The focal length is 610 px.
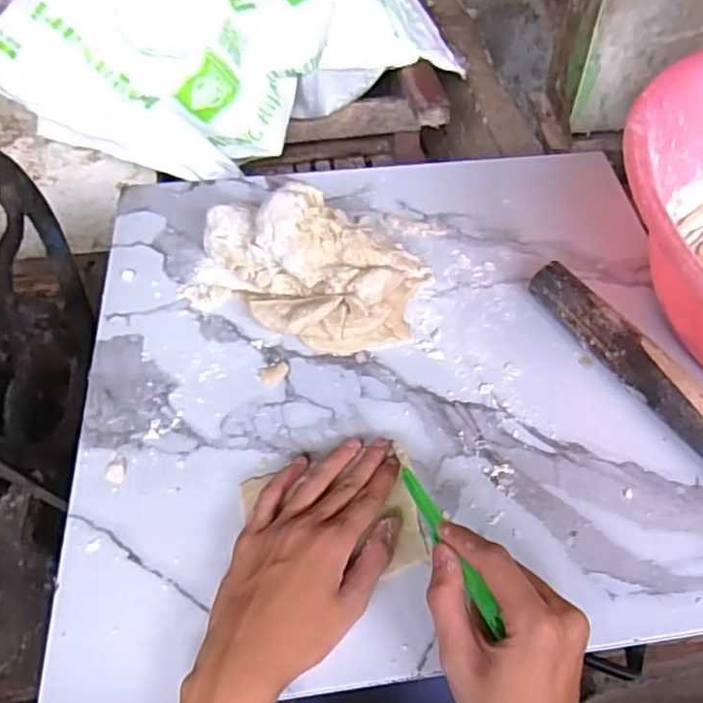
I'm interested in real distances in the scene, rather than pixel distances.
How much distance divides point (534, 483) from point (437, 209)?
0.310 m

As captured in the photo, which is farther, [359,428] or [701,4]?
[701,4]

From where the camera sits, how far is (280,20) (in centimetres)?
98.9

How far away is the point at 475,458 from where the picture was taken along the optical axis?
427mm

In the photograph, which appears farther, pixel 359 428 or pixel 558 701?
pixel 359 428

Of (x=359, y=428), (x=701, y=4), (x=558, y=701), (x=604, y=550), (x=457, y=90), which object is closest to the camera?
(x=558, y=701)

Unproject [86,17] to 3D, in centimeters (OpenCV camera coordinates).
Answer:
(-37.3, -46.8, 100.7)

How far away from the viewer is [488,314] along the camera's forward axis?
51.7cm

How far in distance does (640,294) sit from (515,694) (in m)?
0.373

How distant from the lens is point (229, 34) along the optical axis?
3.232 ft

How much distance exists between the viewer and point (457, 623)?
0.303 metres

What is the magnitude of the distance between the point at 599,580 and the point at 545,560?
0.120 feet

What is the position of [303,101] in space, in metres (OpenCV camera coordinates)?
(-0.071, -0.395, 1.070)

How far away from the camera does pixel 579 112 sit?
3.148ft

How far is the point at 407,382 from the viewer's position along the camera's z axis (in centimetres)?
47.6

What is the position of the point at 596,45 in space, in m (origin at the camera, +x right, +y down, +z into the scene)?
(0.349, -0.424, 0.896)

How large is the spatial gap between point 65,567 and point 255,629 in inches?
6.02

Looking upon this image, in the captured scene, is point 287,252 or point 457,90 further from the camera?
point 457,90

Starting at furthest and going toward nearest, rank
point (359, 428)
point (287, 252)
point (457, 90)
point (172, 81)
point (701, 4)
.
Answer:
point (457, 90)
point (172, 81)
point (701, 4)
point (287, 252)
point (359, 428)

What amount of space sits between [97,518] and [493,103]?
1.018m

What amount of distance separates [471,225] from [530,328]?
0.137m

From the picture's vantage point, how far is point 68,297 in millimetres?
654

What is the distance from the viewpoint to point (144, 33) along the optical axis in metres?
1.021
